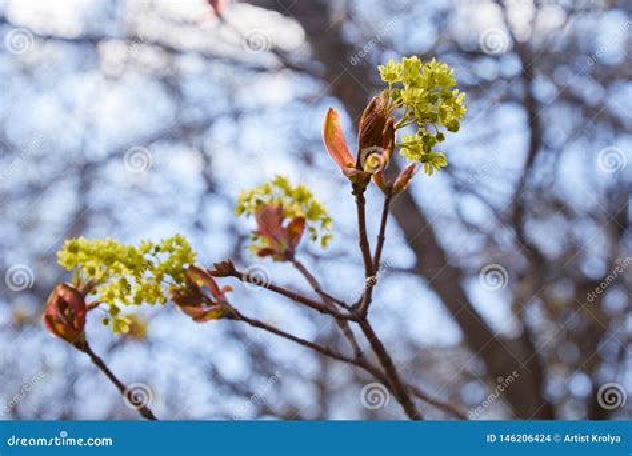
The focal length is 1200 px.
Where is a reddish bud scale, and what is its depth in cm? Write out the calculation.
Location: (66, 314)
Edges: (62, 284), (71, 343)
Apparent span = √((71 - 62)² + (343 - 284)²) = 60 px
Actual span ≈ 2.2 cm
Depth = focal length × actual span / apparent span = 1200 × 2.2 / 60 = 44.0 cm
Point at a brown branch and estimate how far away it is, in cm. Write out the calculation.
Location: (292, 296)
Edges: (228, 272), (355, 319)
Apparent span = √((355 - 228)² + (319 - 272)²) = 135 px
Actual span ≈ 4.7 cm
Depth = focal length × actual span / apparent span = 1200 × 4.7 / 135 = 41.8 cm
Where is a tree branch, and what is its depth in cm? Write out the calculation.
Location: (348, 360)
Edges: (234, 312), (466, 414)
Apparent span = √((466 - 234)² + (414 - 312)²) = 253 px
Actual span ≈ 9.7 cm
Depth = focal length × actual span / apparent span = 1200 × 9.7 / 253 = 46.0 cm
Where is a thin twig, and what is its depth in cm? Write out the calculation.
Location: (376, 259)
Edges: (363, 315), (390, 194)
Apparent span = √((390 - 363)² + (315 - 194)²) = 124 px
Actual span ≈ 4.4 cm
Depth = focal length × actual span / apparent span = 1200 × 4.4 / 124 = 42.6 cm
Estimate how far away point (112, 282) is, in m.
0.436
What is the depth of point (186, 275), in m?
0.430
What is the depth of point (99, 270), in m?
0.436
